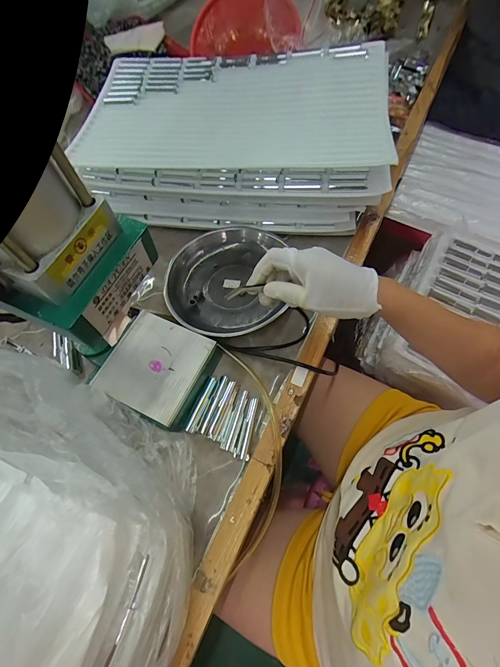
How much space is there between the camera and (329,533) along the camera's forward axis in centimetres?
43.8

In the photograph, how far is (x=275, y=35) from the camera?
0.681 m

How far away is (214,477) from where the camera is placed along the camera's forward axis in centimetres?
40.2

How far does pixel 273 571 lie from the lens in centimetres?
48.2

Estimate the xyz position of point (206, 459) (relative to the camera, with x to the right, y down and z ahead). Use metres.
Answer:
(-0.055, 0.159, 0.410)

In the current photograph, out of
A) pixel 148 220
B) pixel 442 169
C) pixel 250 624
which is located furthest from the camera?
pixel 442 169

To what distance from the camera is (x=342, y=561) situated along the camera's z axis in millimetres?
352

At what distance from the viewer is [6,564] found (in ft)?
0.824

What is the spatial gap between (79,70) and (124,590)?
42.56 inches

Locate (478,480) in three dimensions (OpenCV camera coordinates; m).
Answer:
(0.165, 0.106, 0.236)

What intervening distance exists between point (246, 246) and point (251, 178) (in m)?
0.104

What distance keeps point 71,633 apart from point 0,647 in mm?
48

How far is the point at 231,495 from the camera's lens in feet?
1.286

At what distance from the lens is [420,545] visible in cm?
24.4

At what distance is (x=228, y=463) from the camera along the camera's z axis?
406 mm

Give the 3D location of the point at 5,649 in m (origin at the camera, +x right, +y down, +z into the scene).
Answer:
(-0.168, 0.217, 0.224)

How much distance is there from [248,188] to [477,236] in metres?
0.490

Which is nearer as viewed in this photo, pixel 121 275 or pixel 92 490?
pixel 121 275

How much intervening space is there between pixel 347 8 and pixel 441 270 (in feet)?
3.008

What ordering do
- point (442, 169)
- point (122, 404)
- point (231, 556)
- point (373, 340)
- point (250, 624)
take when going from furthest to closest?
point (442, 169) > point (373, 340) > point (250, 624) > point (122, 404) > point (231, 556)

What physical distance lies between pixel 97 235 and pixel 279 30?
0.773 metres

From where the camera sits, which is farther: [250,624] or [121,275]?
[250,624]

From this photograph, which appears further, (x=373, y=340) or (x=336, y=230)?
(x=373, y=340)
